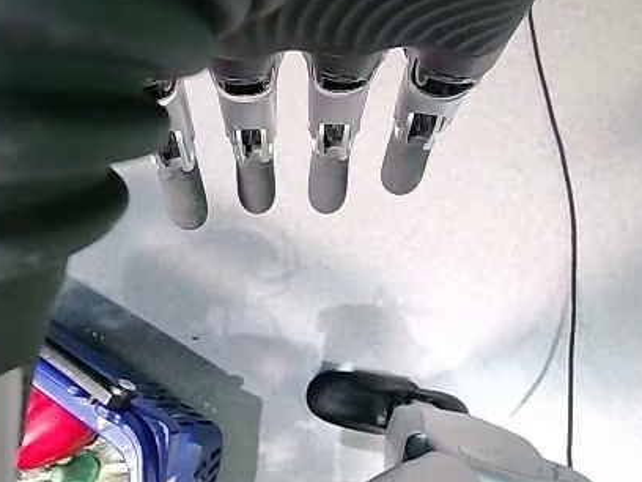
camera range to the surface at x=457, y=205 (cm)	68.7
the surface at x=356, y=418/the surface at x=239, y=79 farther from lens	surface at x=356, y=418
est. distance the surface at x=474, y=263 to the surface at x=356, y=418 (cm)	25.3
